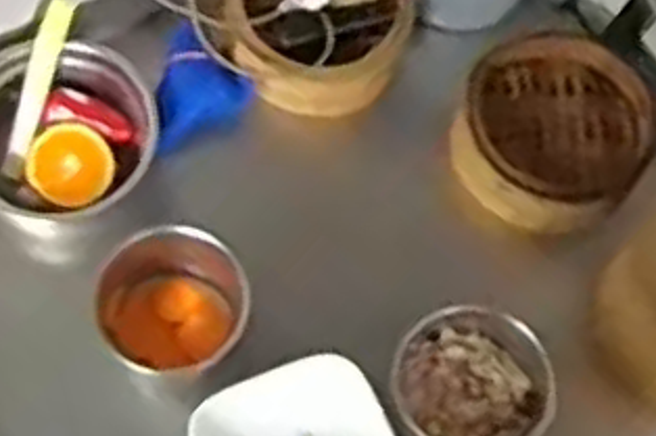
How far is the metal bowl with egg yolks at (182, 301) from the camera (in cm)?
97.5
